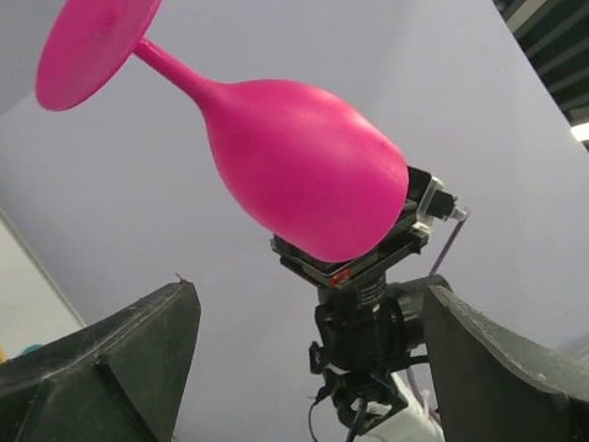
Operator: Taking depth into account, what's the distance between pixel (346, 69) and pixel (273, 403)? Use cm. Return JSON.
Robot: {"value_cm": 62.7}
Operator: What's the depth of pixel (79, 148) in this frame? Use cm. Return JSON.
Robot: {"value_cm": 91.4}
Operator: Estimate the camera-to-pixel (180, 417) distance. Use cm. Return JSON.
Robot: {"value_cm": 91.2}
